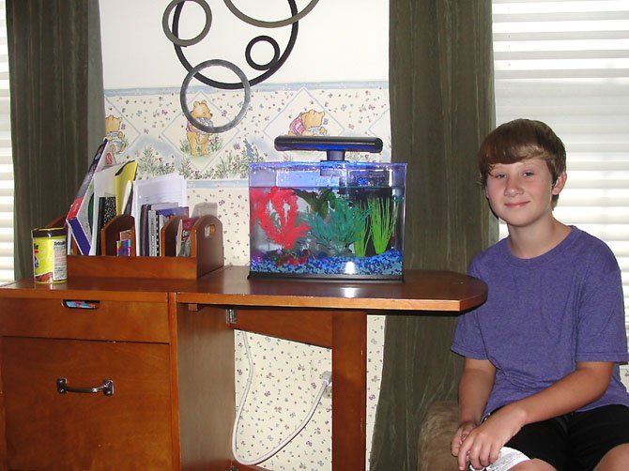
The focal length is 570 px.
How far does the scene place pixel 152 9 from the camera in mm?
1881

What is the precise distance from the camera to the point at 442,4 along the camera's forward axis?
64.7 inches

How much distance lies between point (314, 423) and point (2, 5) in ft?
6.07

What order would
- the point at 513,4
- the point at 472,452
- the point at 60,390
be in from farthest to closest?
the point at 513,4 → the point at 60,390 → the point at 472,452

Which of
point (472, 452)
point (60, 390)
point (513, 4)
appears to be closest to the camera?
point (472, 452)

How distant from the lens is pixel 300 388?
1905 mm

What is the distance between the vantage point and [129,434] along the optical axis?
1.45m

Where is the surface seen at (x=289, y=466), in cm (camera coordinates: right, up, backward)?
(-9, -80, -196)

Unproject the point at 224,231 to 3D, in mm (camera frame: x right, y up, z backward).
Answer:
(-301, 14, -1899)

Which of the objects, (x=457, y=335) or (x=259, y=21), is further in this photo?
(x=259, y=21)

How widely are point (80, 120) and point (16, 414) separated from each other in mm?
922

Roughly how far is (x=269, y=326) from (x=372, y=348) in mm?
358

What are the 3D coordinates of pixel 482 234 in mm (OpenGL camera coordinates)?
(496, 4, -1675)

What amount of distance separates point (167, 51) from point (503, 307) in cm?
133

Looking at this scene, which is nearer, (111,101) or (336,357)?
(336,357)

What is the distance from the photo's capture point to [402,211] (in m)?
1.46

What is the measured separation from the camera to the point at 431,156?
5.51 ft

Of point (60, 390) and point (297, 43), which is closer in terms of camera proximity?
point (60, 390)

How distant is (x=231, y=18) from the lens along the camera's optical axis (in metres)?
1.83

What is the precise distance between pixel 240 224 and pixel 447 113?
0.75m

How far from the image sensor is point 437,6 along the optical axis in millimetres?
1646

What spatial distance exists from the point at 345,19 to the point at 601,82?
32.1 inches

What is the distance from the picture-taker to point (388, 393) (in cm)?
173
